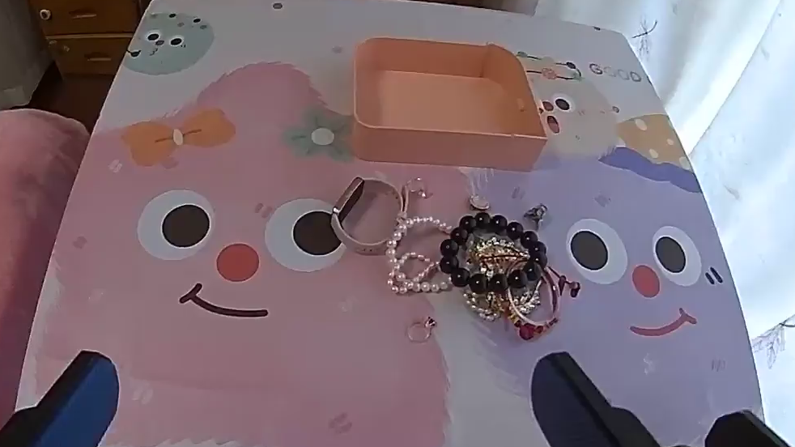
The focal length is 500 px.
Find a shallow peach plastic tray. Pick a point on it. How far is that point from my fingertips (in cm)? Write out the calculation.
Where the fingertips would meet: at (325, 333), depth ≈ 13.1 cm
Shallow peach plastic tray: at (427, 102), depth ≈ 50.4 cm
Ahead = object depth - fingertip depth = 50.4 - 13.1 = 37.3 cm
Right of the fingertips ≈ 10.5 cm
Down from the fingertips ≈ -14.0 cm
Total distance = √(ahead² + right² + down²) = √(37.3² + 10.5² + (-14.0)²) = 41.2 cm
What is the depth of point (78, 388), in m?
0.090
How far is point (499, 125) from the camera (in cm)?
49.1
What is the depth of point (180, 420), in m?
0.326
